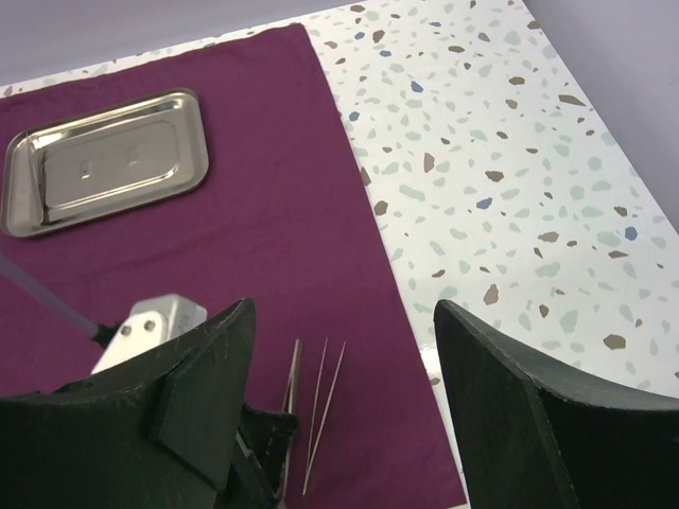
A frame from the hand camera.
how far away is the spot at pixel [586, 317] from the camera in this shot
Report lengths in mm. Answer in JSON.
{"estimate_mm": 381}
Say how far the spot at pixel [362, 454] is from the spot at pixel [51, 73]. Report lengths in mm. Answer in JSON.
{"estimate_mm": 657}
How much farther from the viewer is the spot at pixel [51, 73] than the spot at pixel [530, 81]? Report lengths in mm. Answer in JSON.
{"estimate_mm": 82}
